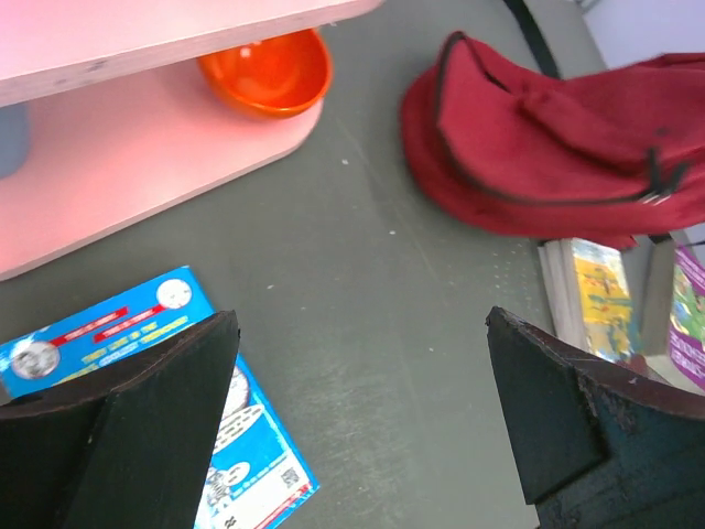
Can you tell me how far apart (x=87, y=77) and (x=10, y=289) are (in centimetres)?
19.7

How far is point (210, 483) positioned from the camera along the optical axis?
29.0 cm

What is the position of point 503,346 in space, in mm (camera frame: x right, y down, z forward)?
(45, 25, 132)

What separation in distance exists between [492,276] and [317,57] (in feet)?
0.963

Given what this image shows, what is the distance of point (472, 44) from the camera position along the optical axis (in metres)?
0.508

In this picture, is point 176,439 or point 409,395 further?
point 409,395

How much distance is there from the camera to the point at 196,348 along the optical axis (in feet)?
0.371

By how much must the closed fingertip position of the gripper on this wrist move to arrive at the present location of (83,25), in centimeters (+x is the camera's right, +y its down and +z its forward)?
(-11.2, -11.6, 2.2)

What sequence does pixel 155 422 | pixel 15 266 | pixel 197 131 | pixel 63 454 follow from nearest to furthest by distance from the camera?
1. pixel 63 454
2. pixel 155 422
3. pixel 15 266
4. pixel 197 131

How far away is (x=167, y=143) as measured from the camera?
34.6cm

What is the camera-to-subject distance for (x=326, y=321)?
0.387 m

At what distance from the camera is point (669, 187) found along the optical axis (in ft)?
1.175

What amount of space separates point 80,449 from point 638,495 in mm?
90

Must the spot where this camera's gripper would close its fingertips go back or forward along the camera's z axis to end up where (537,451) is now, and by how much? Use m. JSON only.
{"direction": "back", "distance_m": 0.042}

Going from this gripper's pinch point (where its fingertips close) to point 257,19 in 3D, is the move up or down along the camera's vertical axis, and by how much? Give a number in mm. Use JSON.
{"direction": "up", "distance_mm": 141}

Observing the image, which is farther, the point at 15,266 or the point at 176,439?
the point at 15,266

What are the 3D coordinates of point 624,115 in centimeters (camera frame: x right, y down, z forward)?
(26.7, -15.1, 42.8)

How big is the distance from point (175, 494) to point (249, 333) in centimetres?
25.8

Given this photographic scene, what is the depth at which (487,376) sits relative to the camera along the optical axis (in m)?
0.443

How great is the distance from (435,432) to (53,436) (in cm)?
38.0

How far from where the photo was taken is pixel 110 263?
1.067 ft

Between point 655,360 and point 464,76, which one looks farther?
point 655,360

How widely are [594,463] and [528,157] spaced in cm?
41.3

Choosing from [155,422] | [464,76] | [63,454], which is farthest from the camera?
[464,76]

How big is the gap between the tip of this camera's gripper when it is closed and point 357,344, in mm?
249

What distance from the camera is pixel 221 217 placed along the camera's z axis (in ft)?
1.228

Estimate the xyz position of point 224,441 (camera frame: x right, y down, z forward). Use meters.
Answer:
(-0.095, 0.124, 0.302)
